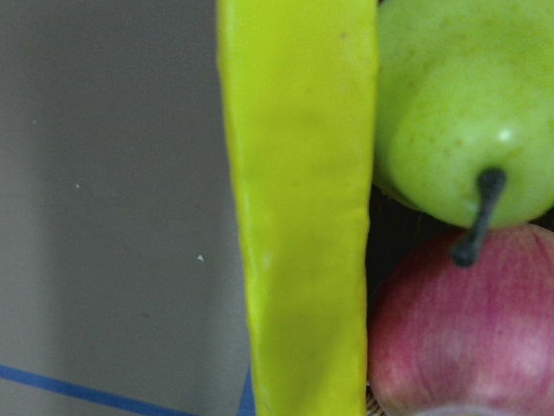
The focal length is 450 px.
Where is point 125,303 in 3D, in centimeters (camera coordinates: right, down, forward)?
(-7.6, 4.8, 22.6)

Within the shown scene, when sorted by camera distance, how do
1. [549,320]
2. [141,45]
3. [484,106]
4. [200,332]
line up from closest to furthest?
[484,106] → [549,320] → [141,45] → [200,332]

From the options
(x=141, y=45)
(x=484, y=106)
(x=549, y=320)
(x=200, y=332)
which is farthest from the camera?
(x=200, y=332)

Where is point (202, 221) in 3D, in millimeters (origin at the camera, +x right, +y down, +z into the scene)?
(-33, 6, 203)

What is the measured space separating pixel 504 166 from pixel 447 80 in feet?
0.073

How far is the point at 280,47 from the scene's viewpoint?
103mm

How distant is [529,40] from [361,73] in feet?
0.118

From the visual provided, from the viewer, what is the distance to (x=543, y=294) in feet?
0.400

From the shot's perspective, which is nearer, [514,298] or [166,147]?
[514,298]

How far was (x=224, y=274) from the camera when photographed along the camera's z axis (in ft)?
0.697

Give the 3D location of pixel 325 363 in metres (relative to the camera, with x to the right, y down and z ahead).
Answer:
(0.014, 0.044, 0.128)

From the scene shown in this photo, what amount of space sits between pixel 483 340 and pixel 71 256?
184 mm

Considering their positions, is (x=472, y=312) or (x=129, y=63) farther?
(x=129, y=63)

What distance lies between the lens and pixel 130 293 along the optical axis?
0.733ft

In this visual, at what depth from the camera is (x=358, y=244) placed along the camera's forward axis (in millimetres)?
119

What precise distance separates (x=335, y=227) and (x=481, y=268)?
0.157 feet

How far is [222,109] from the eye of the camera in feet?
0.598

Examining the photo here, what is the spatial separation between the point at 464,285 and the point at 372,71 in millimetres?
66

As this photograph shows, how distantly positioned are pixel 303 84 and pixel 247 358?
0.539 ft

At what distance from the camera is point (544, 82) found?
0.094m

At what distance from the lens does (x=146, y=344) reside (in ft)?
0.770

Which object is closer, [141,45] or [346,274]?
[346,274]

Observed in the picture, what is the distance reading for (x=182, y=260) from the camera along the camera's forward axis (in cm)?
21.2
